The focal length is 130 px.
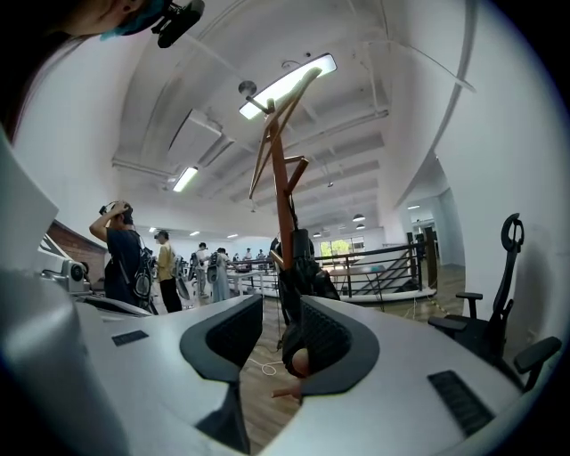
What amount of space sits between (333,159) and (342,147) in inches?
17.15

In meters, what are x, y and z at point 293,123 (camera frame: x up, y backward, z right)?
(1.879, -2.063, 0.161)

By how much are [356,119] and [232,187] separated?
3496mm

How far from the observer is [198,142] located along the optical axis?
4.928 ft

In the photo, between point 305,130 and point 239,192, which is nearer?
point 305,130

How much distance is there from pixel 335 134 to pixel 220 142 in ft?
7.577

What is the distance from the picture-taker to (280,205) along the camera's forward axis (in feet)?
0.967

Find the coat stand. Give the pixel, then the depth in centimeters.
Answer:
(282, 188), 30.0 centimeters

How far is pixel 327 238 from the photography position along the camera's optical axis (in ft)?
16.390

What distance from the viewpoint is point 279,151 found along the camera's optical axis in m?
0.323

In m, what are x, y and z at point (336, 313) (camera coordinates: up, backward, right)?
(-0.055, -0.075, 0.033)

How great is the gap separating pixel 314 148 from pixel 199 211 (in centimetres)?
373.4

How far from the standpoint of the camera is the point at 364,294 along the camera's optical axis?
2.570 meters

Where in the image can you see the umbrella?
[298,259]

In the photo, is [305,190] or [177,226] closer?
[177,226]

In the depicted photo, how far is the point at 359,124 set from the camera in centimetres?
194.9

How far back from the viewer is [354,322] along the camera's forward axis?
0.206 ft

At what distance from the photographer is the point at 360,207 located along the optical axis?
15.360 feet

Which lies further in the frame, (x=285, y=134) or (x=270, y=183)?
(x=270, y=183)
